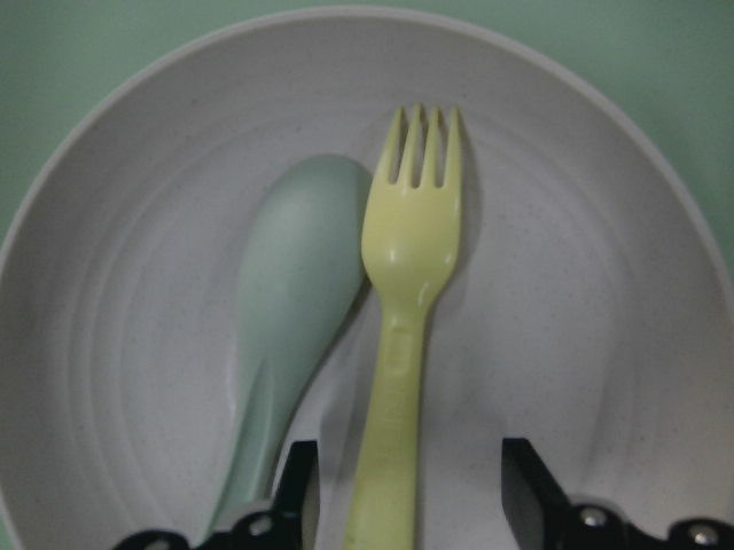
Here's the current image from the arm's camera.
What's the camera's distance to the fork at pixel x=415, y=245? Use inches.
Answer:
Roughly 5.4 inches.
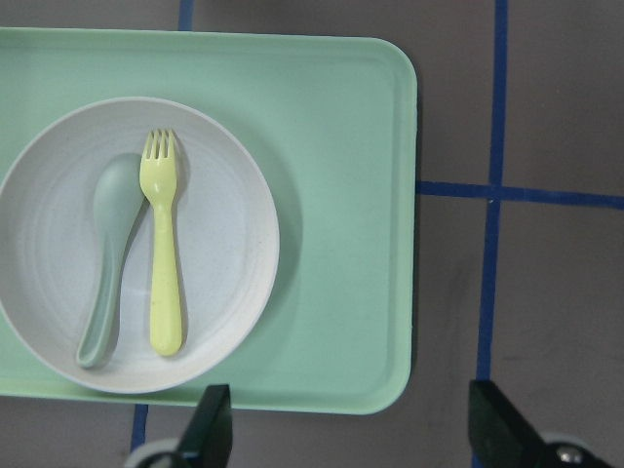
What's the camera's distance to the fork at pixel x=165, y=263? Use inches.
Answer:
Roughly 12.4 inches.
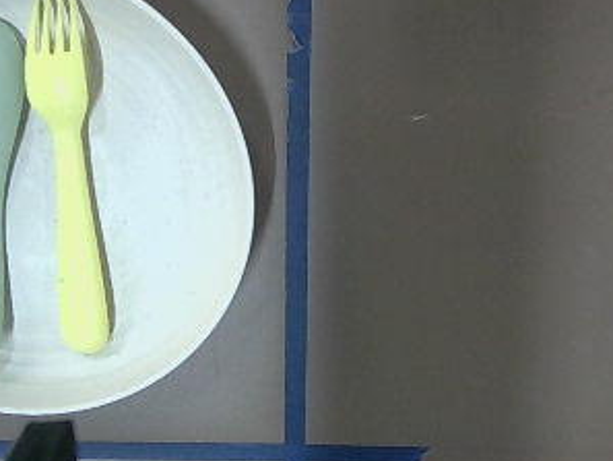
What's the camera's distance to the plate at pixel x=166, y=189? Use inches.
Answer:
Roughly 16.4 inches.
